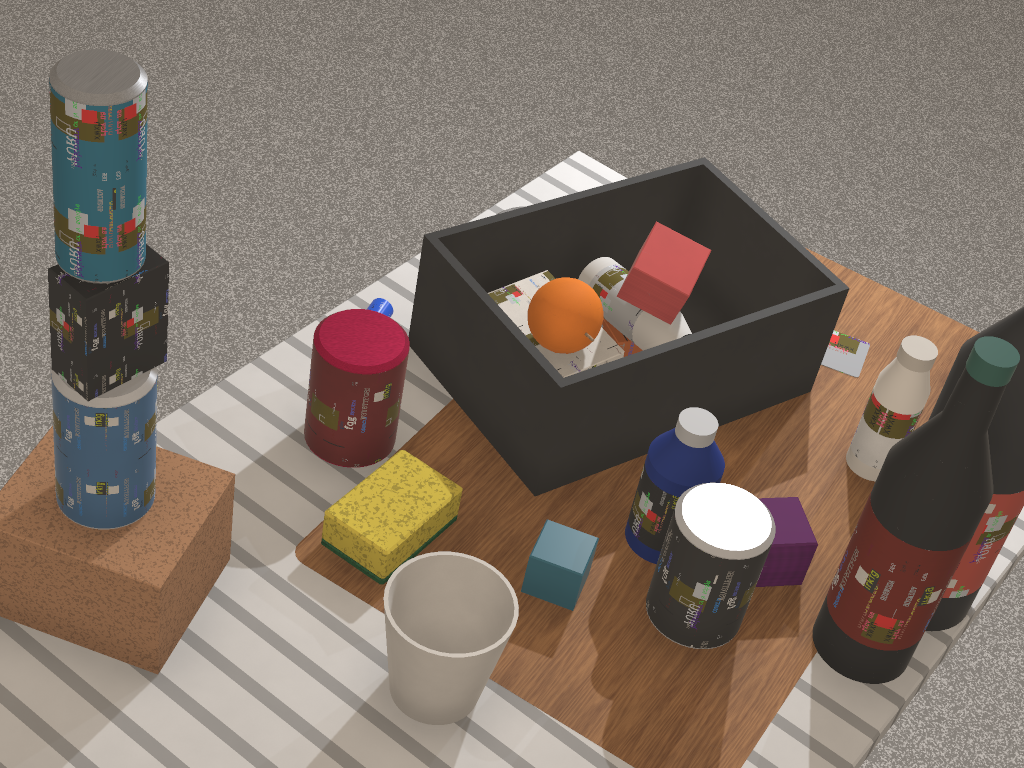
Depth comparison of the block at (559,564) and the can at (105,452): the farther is the block.
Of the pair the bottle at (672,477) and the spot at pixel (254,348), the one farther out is the spot at pixel (254,348).
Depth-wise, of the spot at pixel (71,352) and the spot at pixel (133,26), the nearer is the spot at pixel (71,352).
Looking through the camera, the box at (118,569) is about 3.6 ft away.
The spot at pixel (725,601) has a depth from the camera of 4.0 ft.
